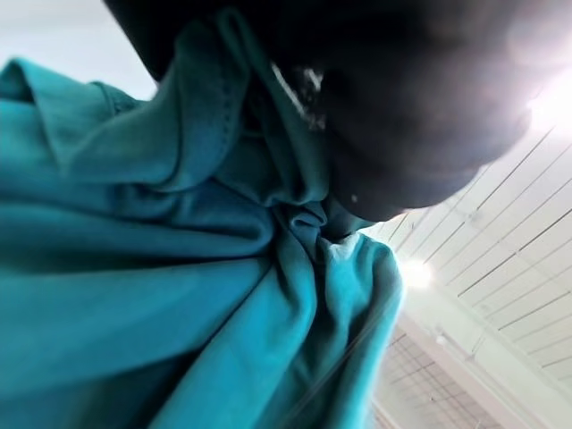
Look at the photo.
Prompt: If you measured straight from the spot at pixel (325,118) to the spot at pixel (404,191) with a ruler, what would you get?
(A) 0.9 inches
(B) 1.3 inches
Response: B

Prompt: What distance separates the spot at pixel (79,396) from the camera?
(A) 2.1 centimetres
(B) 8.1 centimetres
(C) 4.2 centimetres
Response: B

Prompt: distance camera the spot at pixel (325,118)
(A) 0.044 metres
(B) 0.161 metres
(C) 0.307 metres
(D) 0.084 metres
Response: D

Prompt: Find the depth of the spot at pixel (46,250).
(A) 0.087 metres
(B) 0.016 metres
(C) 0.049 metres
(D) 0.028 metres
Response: A

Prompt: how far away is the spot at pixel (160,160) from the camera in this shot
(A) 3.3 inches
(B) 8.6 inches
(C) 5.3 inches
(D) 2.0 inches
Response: A

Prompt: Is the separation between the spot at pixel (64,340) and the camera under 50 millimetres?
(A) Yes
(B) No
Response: B

